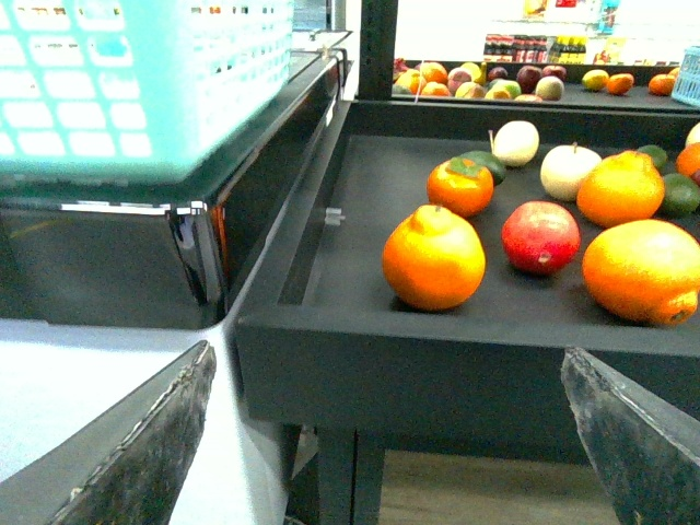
distance left right from fingers to the teal basket at column 123, row 92? Round it.
Estimate: 11 centimeters left.
What is the remaining forward travel for the fingers to reach the teal basket at column 123, row 92? Round it.
12 centimeters along the approach axis.
Point the gripper at the teal basket at column 123, row 92: going by the camera picture, up or down?
Up, in its own frame.
